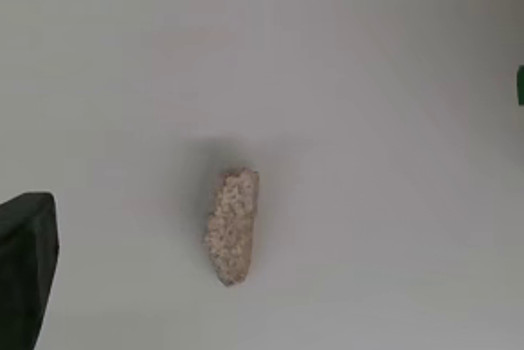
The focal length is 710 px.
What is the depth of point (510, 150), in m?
0.442
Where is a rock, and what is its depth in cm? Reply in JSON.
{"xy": [234, 201], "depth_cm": 39.2}
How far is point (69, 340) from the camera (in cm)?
41.3
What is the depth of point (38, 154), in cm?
42.1
